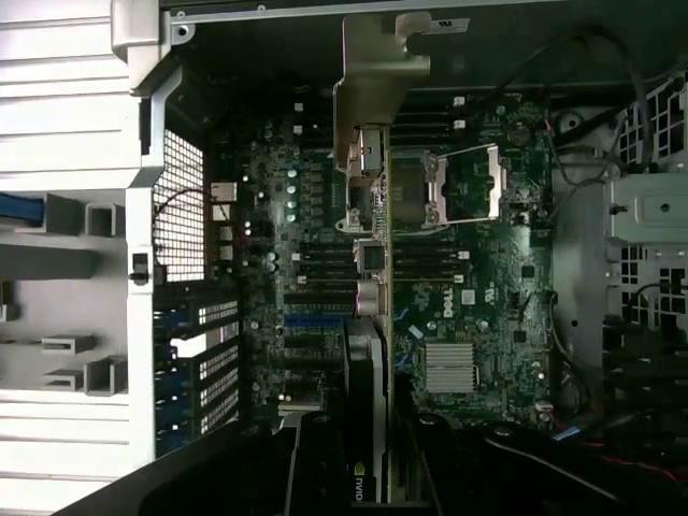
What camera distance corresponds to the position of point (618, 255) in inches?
15.04

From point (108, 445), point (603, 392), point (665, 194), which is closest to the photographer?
point (665, 194)

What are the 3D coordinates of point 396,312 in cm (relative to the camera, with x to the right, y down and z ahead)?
(4.9, 4.5, 38.9)

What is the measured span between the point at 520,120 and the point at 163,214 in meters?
0.313

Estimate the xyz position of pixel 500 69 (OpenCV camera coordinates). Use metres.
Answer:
(0.128, -0.158, 0.342)

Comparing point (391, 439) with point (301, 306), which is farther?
point (301, 306)

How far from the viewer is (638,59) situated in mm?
331

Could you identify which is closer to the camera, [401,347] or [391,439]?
[391,439]

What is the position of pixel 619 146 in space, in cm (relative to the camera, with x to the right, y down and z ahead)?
(25.2, -10.6, 38.1)

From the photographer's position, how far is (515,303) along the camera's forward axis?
1.241 ft

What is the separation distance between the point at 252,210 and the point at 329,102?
124mm

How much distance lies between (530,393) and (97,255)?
444mm

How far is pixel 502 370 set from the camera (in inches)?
14.99

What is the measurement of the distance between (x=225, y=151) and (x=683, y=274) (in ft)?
1.274

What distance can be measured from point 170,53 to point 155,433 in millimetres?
234

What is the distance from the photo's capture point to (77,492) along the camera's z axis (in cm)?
43.9

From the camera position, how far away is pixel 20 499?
44.4cm

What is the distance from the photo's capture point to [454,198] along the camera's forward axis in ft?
1.264

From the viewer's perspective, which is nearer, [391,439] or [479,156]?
[391,439]

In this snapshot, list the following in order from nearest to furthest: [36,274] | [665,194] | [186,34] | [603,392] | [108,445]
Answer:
[186,34] < [665,194] < [603,392] < [36,274] < [108,445]

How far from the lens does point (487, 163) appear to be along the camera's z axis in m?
0.382

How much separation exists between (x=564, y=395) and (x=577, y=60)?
0.281 metres

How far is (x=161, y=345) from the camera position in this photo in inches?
11.17
